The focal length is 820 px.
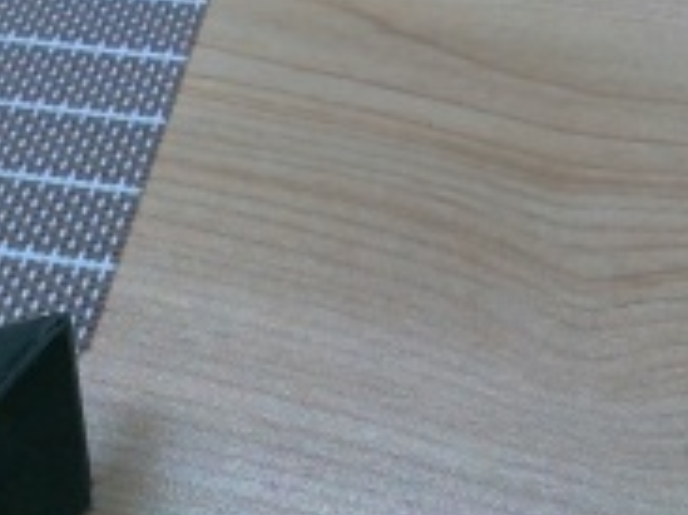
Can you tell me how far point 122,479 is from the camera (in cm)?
10.0

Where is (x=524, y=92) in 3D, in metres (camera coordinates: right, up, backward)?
(0.028, 0.026, -0.127)

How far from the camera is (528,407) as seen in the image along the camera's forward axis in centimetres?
10.2

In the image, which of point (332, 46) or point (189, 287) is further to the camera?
point (332, 46)

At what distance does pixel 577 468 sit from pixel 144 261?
6.4 cm

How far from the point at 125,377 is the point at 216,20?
0.062m

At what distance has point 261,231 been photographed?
0.116 m

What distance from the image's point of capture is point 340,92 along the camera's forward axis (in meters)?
0.128

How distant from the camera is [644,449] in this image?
0.098 meters

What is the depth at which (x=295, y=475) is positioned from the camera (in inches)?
3.90

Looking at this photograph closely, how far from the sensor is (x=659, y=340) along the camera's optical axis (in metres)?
0.105

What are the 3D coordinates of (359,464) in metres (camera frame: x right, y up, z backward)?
(0.002, -0.025, -0.099)

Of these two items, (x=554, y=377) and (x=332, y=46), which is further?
(x=332, y=46)

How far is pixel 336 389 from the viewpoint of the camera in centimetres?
10.4

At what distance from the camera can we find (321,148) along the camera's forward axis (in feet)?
0.403

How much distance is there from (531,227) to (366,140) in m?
0.028

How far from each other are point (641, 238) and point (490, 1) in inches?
1.94

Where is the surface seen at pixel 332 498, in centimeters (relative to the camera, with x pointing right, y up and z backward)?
(-0.1, -2.9, -9.7)

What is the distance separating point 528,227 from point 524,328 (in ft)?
0.052

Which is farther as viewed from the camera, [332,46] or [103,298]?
[332,46]

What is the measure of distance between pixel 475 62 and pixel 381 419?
61mm
